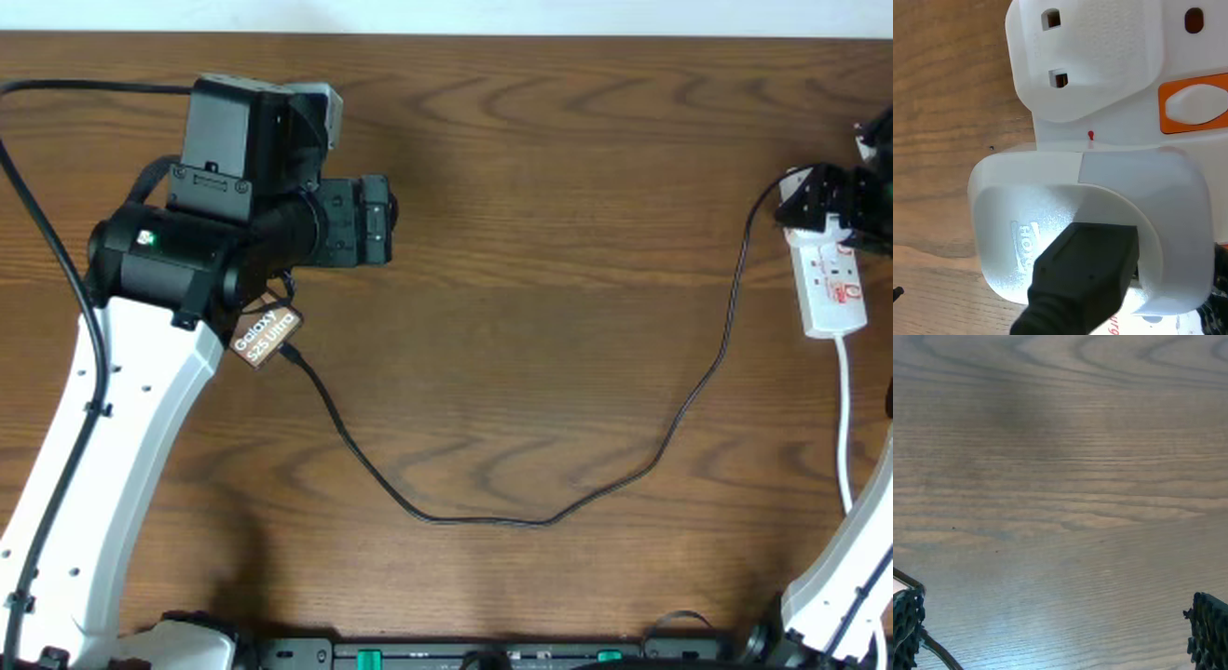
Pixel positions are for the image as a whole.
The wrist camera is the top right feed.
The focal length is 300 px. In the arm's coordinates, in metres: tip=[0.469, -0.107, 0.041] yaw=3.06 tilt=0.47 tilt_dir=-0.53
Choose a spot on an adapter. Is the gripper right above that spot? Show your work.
Adapter: at (1100, 200)
Where the gripper would land: (1022, 277)
Offset right in the image ≈ 0.023 m
Offset up in the image ≈ 0.032 m
Image right, in the arm's axes = (cos(yaw), sin(yaw)) = (cos(3.06), sin(3.06)) = (-0.997, 0.082)
Image up, in the arm's axes = (-sin(yaw), cos(yaw)) = (-0.082, -0.997)
Move = offset right × image right + offset up × image up = 0.023 × (-0.997, 0.082) + 0.032 × (-0.082, -0.997) = (-0.026, -0.030) m
Target = tip + move = (0.469, -0.107) + (-0.026, -0.030) = (0.443, -0.137) m
Length of the move = √((-0.026)² + (-0.030)²) = 0.040 m
Lined up (within 0.02 m)? 0.040 ≥ 0.02, so no
